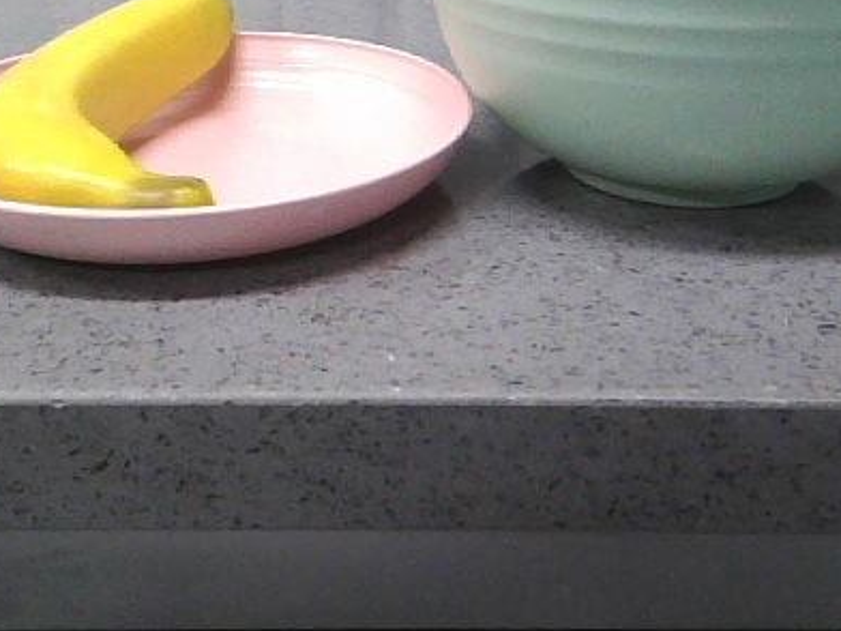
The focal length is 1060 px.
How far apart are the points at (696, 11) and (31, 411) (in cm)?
19.5
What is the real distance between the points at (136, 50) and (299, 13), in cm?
48.5
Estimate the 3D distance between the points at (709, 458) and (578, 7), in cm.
12.4
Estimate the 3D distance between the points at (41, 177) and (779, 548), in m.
0.227
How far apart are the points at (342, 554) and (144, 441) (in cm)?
7.0
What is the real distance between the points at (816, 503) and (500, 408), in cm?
8.2
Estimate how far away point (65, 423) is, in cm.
25.2
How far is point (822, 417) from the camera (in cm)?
25.2
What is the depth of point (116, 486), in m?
0.260
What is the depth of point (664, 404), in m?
0.252
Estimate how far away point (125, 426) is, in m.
0.252
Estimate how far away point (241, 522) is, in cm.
26.3
